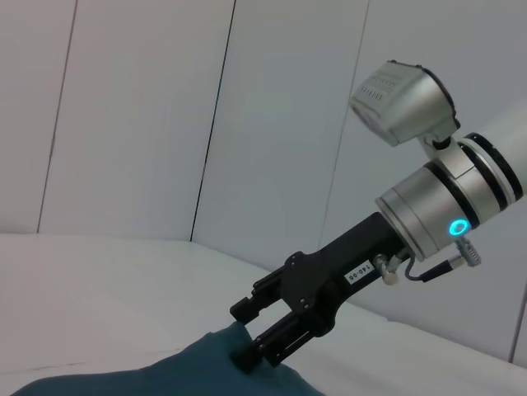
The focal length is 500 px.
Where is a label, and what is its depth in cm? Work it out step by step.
Pixel: (366, 267)
Opposite edges: (348, 280), (371, 264)
Apparent size = sqrt((371 - 348)^2 + (280 - 264)^2) = 28 px
Real size ≈ 2.4 cm
Distance from the camera = focal length * real size / apparent size = 500 * 2.4 / 28 = 42.9 cm
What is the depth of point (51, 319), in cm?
56.4
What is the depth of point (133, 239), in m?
1.165
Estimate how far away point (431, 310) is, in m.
0.853
